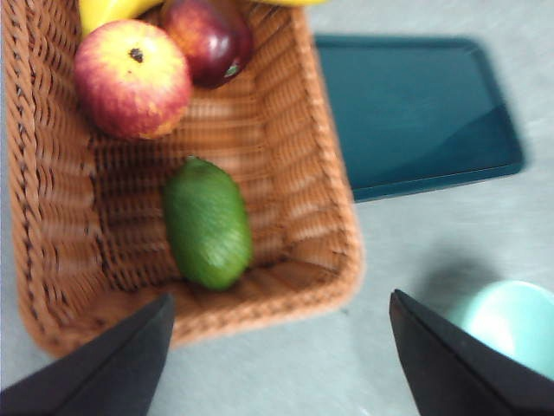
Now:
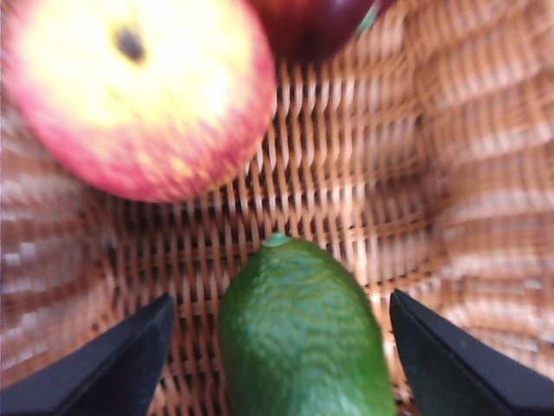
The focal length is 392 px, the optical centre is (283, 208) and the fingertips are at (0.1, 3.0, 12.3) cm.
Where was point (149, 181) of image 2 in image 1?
[137, 112]
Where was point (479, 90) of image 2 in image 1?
[285, 104]
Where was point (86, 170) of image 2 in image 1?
[109, 103]
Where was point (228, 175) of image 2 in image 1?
[169, 120]
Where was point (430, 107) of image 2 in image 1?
[267, 117]
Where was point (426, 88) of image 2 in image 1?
[265, 108]
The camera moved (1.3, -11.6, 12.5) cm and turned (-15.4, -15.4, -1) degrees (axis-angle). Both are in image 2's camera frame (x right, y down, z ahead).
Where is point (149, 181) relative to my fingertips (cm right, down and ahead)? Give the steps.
In image 1: (137, 112)
Lens distortion: small
Without the rotation = (137, 112) rotated by (15.4, 15.4, 1) degrees = (243, -2)
Parallax in y = -2 − 181 = -183 px
Pixels from centre = -2 − 208 = -210 px
Depth = (focal length × move down − pixels from centre × move ahead) / parallax = (392 × (-11.6) − (-210) × 12.5) / (-183) = (-4547.2 − (-2625)) / (-183) = -1922.2 / (-183) = 10.5 cm
Right of the camera = (x − centre x) × depth / focal length = (149 − 283) × 10.5 / 392 = -3.6 cm
Down from the camera = (y − centre y) × depth / focal length = (181 − 208) × 10.5 / 392 = -0.7 cm
From the fingertips = (right, down, depth) − fingertips = (-3.6, -0.7, 10.5) − (0.1, 3.0, 12.3) = (-3.7, -3.7, -1.8) cm
Would closing now pinch that exact spot? no
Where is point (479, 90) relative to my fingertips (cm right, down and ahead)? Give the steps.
In image 1: (285, 104)
Lens distortion: small
Without the rotation = (285, 104) rotated by (15.4, 15.4, 1) degrees = (404, -28)
Parallax in y = -28 − 90 = -118 px
Pixels from centre = -28 − 208 = -236 px
Depth = (focal length × move down − pixels from centre × move ahead) / parallax = (392 × (-11.6) − (-236) × 12.5) / (-118) = (-4547.2 − (-2950)) / (-118) = -1597.2 / (-118) = 13.5 cm
Right of the camera = (x − centre x) × depth / focal length = (479 − 283) × 13.5 / 392 = 6.8 cm
Down from the camera = (y − centre y) × depth / focal length = (90 − 208) × 13.5 / 392 = -4.1 cm
From the fingertips = (right, down, depth) − fingertips = (6.8, -4.1, 13.5) − (0.1, 3.0, 12.3) = (6.7, -7.1, 1.2) cm
Would closing now pinch that exact spot? no
